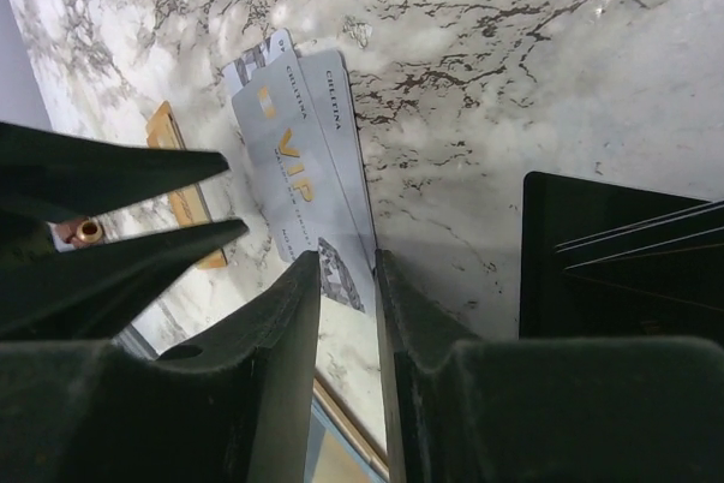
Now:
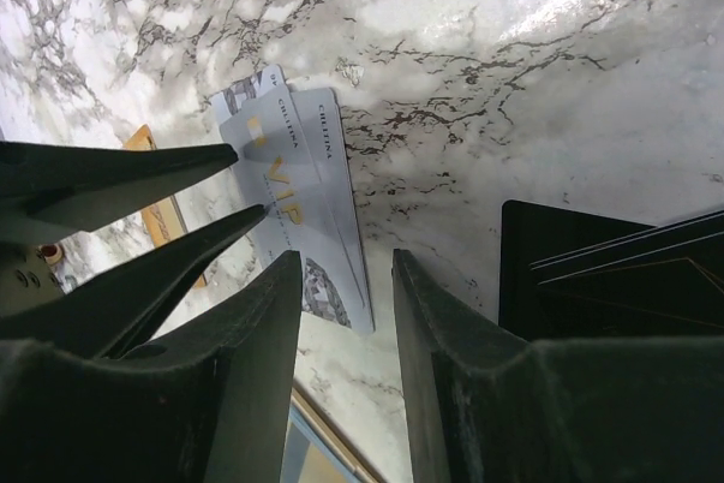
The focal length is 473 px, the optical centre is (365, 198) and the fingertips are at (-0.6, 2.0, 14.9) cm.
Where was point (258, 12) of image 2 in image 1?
out of view
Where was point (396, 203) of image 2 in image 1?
[409, 178]
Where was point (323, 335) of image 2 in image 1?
[338, 320]
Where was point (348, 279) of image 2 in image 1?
[361, 260]
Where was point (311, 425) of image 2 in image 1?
[327, 413]
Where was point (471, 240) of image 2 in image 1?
[489, 219]
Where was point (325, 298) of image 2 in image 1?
[338, 281]
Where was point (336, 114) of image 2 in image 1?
[345, 80]
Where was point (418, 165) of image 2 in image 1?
[431, 134]
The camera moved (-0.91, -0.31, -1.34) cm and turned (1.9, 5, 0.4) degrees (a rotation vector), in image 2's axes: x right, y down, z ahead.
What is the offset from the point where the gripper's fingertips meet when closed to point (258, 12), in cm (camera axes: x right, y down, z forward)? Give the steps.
Same point in image 1: out of view, so can't triangulate
Depth by eye: about 16.7 cm
Right of the camera = (x - centre x) * depth / focal length = (258 - 365) * 16.7 / 473 = -3.8 cm
Down from the camera = (y - centre y) * depth / focal length = (12 - 198) * 16.7 / 473 = -6.6 cm
Offset = (right, down, depth) - fingertips = (-3.8, -6.6, 16.7) - (-0.6, 2.0, 14.9) = (-3.2, -8.6, 1.8) cm
Between the fingers? no
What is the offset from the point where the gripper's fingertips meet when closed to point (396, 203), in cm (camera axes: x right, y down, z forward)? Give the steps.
Same point in image 1: (409, 178)
Lens distortion: small
With the camera's turn undone = (409, 178) rotated by (-1.9, -5, -0.4) degrees = (367, 194)
Shift in x = 367 - 396 = -29 px
Pixels from centre = 367 - 365 = 2 px
Depth = (focal length * move right - pixels from centre * move ahead) / shift = (473 * (-0.91) - 2 * (-1.34)) / (-29) = (-430.43 - (-2.68)) / (-29) = -427.75 / (-29) = 14.8 cm
Right of the camera = (x - centre x) * depth / focal length = (396 - 365) * 14.8 / 473 = 1.0 cm
Down from the camera = (y - centre y) * depth / focal length = (203 - 198) * 14.8 / 473 = 0.2 cm
Offset = (right, down, depth) - fingertips = (1.0, 0.2, 14.8) - (-0.6, 2.0, 14.9) = (1.6, -1.8, -0.1) cm
Between the fingers? maybe
